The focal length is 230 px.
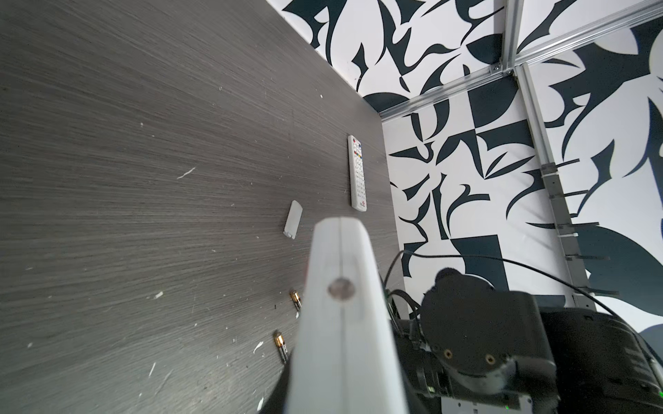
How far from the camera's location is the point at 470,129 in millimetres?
779

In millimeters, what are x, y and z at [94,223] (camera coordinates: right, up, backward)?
(-201, -20, -189)

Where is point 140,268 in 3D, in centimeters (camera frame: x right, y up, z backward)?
(-18.0, -5.9, -20.9)

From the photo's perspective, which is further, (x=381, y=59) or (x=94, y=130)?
(x=381, y=59)

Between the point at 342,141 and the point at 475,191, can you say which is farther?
the point at 475,191

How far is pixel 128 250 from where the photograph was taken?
0.20 m

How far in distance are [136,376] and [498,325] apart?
0.920ft

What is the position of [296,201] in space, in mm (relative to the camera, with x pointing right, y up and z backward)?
(-75, -6, -401)

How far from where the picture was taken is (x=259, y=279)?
311 millimetres

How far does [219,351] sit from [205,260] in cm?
9.4

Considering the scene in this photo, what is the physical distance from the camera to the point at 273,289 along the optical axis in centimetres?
32.8

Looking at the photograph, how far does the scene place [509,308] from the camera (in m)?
0.14

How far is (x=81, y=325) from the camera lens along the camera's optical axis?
0.573 feet

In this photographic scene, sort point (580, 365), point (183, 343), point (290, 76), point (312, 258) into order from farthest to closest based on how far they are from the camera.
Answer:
point (290, 76)
point (183, 343)
point (580, 365)
point (312, 258)

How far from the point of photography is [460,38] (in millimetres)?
625

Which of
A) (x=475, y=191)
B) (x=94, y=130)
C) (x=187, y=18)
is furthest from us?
(x=475, y=191)

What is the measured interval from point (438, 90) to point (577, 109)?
381 millimetres

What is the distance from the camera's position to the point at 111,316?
189 millimetres

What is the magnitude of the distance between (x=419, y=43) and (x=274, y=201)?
571mm

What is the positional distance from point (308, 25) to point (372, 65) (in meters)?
0.22

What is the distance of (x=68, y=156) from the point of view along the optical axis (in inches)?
7.23

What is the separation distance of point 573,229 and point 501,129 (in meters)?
0.32

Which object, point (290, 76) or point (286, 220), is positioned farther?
point (290, 76)
